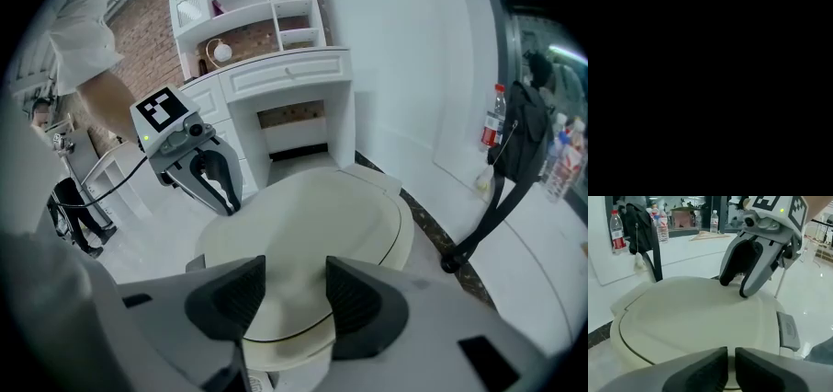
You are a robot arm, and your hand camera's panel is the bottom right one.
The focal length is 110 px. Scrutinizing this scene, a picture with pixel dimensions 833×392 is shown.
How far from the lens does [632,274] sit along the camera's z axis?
54.1cm

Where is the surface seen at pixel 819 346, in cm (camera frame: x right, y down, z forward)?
(41.0, 21.4, 29.9)

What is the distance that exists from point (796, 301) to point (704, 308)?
1.209m

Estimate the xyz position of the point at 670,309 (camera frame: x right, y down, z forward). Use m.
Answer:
(-0.058, 0.022, 0.165)

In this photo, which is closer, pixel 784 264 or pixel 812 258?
pixel 784 264

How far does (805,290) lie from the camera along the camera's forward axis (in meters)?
1.114

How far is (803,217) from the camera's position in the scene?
0.398 ft

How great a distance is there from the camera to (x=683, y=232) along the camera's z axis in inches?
36.60

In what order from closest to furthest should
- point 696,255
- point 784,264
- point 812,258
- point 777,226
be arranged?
point 777,226 → point 784,264 → point 696,255 → point 812,258

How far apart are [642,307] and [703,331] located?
104 mm

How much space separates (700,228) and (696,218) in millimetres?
130

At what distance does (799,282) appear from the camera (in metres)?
1.251

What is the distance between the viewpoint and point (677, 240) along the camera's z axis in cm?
79.4

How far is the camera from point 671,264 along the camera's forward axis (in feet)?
2.200

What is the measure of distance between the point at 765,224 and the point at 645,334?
0.778 ft

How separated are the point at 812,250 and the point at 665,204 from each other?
299.2 cm

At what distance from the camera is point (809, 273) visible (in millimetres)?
1495

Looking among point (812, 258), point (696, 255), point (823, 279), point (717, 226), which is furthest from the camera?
point (812, 258)

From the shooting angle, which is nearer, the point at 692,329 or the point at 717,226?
the point at 692,329

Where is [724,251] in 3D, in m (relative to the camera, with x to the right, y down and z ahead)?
(0.108, -0.354, 0.917)

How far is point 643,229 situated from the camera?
1.581 feet

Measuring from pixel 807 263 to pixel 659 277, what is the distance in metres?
2.599

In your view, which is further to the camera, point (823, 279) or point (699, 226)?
point (823, 279)
